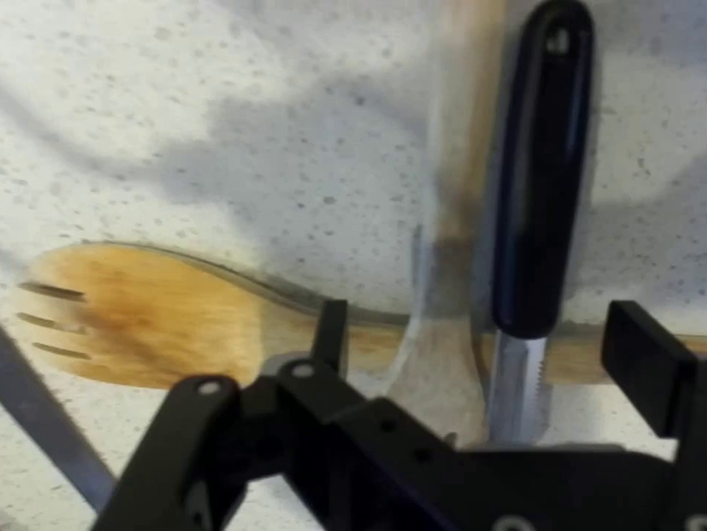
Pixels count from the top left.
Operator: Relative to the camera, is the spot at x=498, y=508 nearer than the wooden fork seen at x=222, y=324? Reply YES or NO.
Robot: YES.
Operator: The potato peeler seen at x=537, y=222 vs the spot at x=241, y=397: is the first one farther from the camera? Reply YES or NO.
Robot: YES.
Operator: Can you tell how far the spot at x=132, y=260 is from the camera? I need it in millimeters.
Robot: 189 mm.
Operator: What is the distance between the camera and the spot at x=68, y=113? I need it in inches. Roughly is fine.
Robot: 7 in.
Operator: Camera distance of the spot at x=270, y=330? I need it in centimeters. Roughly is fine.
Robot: 20 cm.
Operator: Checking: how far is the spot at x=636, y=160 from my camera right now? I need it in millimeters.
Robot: 201 mm.
